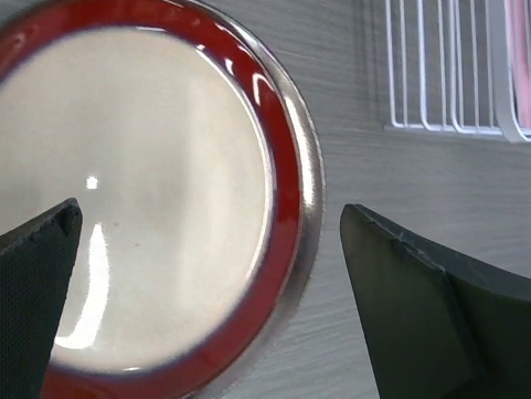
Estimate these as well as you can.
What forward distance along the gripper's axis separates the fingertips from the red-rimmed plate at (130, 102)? approx. 0.091 meters
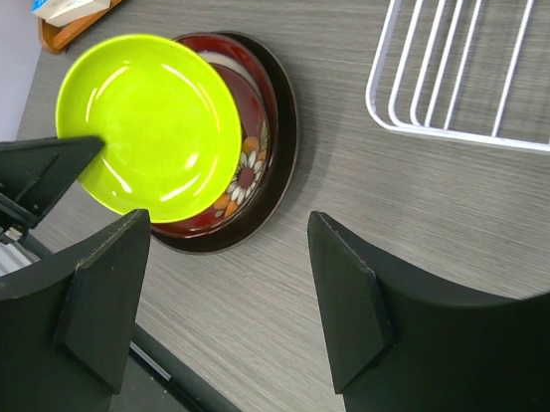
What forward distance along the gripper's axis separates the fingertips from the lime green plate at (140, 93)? approx. 0.166 meters
